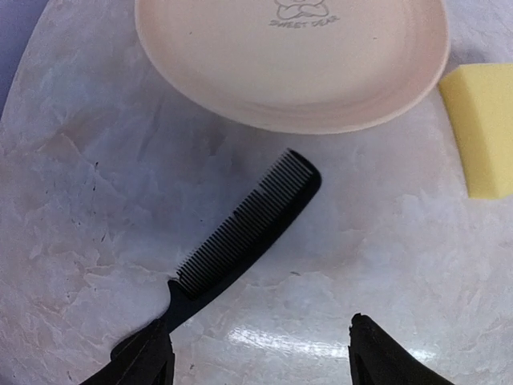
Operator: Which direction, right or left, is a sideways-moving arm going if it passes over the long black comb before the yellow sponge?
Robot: Right.
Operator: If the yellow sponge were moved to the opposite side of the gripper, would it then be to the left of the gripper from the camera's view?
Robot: Yes.
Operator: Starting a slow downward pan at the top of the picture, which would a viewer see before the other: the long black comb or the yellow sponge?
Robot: The yellow sponge.
